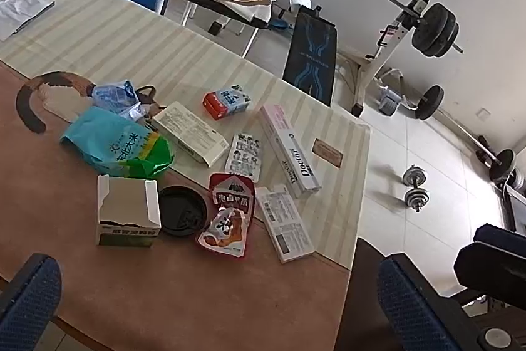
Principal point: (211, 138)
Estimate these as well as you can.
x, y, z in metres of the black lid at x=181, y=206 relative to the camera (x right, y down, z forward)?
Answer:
[-0.058, 0.099, 0.605]
